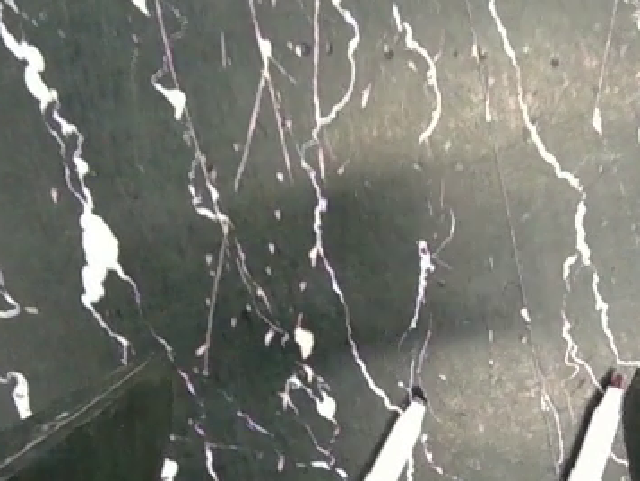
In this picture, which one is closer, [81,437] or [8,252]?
[81,437]

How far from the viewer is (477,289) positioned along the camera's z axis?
237 mm

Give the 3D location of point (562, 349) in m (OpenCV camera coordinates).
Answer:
(0.076, 0.034, 0.236)

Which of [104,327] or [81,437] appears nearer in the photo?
[81,437]

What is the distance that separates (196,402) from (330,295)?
2.15 inches

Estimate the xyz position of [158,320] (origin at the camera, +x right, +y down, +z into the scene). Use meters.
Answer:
(-0.049, 0.025, 0.246)

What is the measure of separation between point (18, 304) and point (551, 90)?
0.576ft

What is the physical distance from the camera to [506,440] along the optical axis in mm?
240

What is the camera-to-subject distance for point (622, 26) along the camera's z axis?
0.226 meters

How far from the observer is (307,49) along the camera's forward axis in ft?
0.772

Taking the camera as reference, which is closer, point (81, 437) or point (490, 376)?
point (81, 437)

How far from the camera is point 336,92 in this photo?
0.773 ft

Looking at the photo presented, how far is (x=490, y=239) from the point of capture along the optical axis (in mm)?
235

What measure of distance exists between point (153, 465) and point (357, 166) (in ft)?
0.422

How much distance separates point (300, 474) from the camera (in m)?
0.246

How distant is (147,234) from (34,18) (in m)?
0.071

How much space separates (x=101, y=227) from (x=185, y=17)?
2.67 inches

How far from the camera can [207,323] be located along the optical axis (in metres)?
0.245

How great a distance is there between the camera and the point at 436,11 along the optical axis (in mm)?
231

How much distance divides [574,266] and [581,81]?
0.056m

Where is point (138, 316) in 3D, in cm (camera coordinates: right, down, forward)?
(-5.5, 2.4, 24.7)
